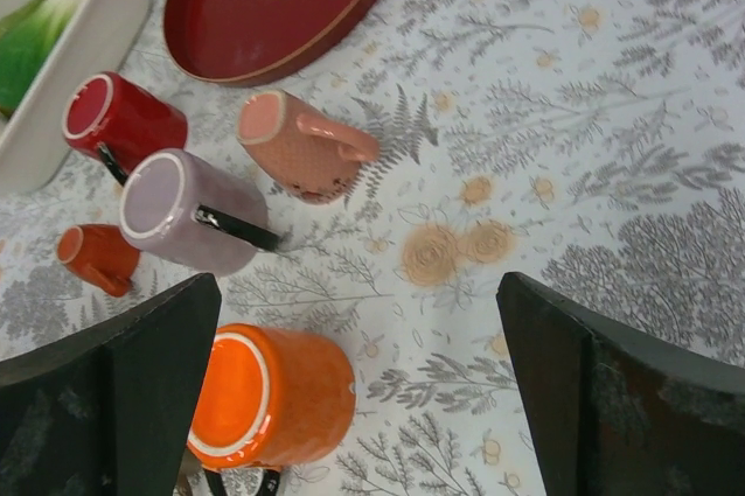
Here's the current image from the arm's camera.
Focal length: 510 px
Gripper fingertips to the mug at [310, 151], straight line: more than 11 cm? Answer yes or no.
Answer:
Yes
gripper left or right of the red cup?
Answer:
right
